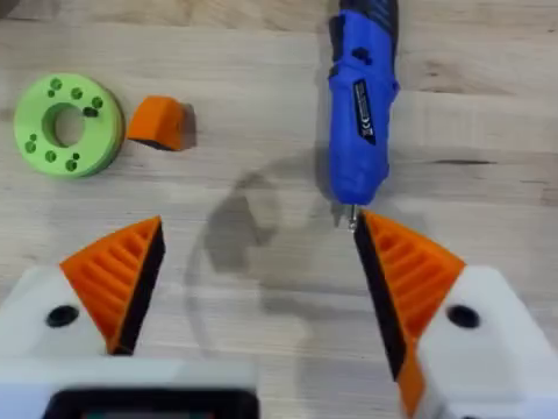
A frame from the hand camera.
The range from the camera to the spot at pixel (x=392, y=186) is 375 mm.
The 3D distance between the spot at pixel (x=91, y=121) and the spot at pixel (x=392, y=186) comes to 262 mm.
The spot at pixel (x=441, y=135) is at a depth of 374 mm.
A string stretched from the spot at pixel (x=121, y=143) to the spot at pixel (x=267, y=390) would measure 255 mm.
